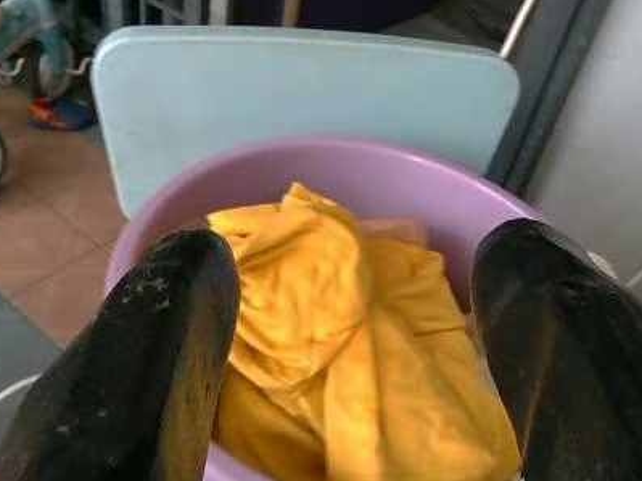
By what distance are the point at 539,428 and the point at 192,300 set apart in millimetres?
46

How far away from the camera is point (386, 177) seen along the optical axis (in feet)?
1.785

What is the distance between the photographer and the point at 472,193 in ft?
1.740

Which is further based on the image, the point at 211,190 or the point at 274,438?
the point at 211,190

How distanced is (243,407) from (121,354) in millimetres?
313

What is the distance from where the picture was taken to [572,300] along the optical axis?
0.072 meters

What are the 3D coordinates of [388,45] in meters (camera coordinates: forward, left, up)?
(0.555, -0.058, 0.167)

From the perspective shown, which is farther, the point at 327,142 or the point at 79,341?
the point at 327,142

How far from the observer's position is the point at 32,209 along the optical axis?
1201 millimetres

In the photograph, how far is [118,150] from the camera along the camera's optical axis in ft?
1.773

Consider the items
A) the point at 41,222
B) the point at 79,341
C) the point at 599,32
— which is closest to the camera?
the point at 79,341

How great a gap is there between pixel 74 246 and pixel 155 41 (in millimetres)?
742

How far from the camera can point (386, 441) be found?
1.141 ft

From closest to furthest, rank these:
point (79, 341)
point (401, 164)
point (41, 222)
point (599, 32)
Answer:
point (79, 341) → point (401, 164) → point (599, 32) → point (41, 222)

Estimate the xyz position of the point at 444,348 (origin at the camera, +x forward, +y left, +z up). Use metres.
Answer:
(0.410, -0.077, -0.067)

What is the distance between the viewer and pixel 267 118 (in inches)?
21.91

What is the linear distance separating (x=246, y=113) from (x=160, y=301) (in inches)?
19.46

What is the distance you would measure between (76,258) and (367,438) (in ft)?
3.008

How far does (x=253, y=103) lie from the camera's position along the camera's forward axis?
1.796 feet

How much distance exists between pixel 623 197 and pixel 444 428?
726mm

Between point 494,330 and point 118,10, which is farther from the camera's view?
point 118,10

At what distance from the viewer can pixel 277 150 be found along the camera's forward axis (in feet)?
1.668

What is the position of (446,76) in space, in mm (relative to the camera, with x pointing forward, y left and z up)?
(577, -111, 146)
